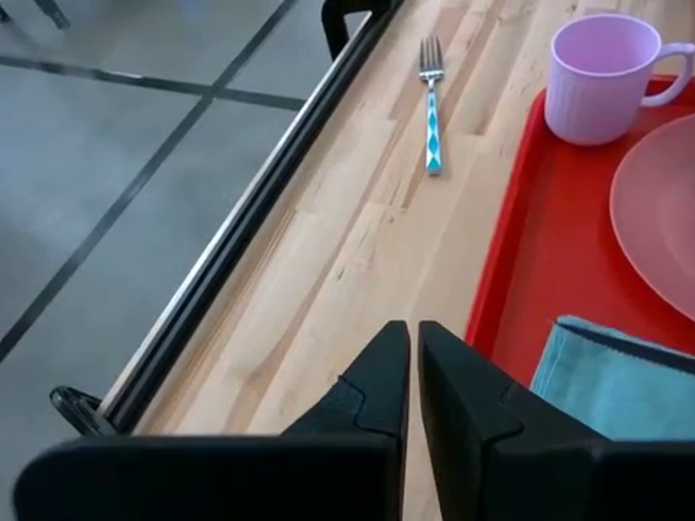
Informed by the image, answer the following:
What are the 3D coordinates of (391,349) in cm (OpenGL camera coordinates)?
(0.8, -1.7, -8.7)

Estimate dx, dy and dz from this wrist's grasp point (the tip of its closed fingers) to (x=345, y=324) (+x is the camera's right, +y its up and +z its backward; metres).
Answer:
(-0.018, -0.036, -0.299)

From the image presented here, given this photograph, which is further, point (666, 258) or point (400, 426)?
point (666, 258)

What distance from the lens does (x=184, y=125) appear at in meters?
2.124

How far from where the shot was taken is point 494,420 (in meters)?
0.061

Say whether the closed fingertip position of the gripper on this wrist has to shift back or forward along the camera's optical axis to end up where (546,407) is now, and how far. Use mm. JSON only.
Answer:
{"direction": "back", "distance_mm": 45}

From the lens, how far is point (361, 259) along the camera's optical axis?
1.448ft

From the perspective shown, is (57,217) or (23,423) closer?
(23,423)

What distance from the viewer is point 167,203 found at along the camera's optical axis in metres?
1.860

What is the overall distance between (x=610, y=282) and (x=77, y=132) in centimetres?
251.4

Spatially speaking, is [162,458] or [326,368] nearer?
[162,458]

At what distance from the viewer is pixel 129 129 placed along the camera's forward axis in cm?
221.1

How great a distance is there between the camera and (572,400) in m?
0.319

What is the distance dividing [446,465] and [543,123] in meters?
0.460

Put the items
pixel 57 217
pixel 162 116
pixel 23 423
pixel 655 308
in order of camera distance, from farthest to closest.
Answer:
pixel 162 116, pixel 57 217, pixel 23 423, pixel 655 308

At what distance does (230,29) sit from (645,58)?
2520 millimetres

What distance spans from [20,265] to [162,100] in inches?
37.92

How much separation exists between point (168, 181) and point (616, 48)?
5.904 feet

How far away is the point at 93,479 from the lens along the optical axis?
1.36 inches

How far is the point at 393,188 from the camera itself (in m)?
0.480

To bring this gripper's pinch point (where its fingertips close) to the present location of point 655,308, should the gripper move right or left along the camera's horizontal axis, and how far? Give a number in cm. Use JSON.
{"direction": "right", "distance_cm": 22.1}

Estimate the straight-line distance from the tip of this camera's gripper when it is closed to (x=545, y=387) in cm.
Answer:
26.1

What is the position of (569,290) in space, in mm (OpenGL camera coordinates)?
(182, -24, -371)

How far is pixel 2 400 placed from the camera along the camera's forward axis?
152.6 cm

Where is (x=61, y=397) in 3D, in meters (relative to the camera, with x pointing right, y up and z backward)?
(-0.234, -0.112, -0.395)

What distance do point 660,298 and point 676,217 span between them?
0.082 m

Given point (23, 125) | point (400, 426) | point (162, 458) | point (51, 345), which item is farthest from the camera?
point (23, 125)
